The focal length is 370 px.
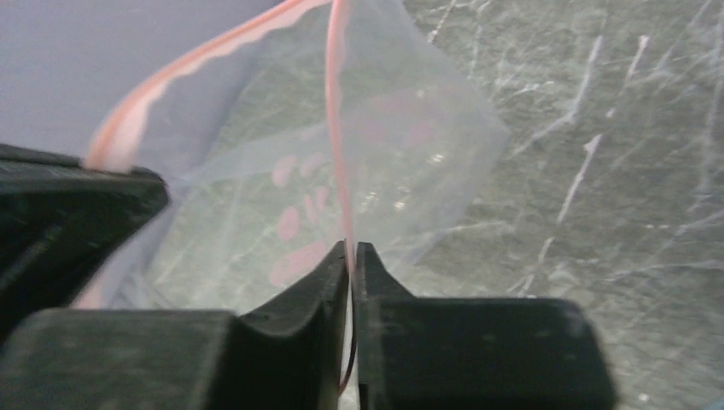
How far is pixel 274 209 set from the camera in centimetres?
51.5

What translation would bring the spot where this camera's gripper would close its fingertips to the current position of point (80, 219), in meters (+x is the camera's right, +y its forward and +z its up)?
(-0.082, -0.037, 0.014)

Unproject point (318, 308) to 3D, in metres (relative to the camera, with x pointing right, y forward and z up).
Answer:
(-0.011, 0.080, -0.023)

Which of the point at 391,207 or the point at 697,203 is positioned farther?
the point at 391,207

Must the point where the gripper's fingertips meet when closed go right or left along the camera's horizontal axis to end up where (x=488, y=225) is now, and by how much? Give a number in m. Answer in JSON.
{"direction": "right", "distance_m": 0.132}

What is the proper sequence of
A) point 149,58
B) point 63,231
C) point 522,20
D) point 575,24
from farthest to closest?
point 149,58 → point 522,20 → point 575,24 → point 63,231

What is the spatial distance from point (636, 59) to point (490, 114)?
14.8 cm

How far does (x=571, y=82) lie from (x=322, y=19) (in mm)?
371

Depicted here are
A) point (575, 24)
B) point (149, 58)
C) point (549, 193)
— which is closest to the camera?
point (549, 193)

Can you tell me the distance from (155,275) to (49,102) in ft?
0.918

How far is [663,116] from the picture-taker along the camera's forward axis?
0.348 meters

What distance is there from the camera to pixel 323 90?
1.745 feet

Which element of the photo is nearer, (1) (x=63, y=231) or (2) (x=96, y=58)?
(1) (x=63, y=231)

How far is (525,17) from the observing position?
43.0 centimetres

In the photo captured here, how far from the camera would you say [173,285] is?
22.01 inches

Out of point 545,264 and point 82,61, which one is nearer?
point 545,264

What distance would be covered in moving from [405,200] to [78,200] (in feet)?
1.161

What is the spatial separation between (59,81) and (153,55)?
0.115 meters

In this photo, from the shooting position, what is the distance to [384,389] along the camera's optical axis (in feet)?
0.097

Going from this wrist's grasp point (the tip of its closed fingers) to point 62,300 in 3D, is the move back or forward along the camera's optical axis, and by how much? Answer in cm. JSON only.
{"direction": "back", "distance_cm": 3.3}

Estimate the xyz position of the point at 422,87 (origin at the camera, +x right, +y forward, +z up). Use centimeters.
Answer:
(6.7, 46.4, 14.5)

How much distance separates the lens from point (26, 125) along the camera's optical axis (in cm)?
42.6

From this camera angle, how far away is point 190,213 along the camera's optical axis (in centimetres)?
58.2

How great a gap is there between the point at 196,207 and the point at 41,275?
19.77 inches

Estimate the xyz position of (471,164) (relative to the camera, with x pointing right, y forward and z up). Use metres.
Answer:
(0.115, 0.414, 0.043)

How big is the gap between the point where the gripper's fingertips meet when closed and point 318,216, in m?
0.342

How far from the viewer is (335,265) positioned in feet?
0.377
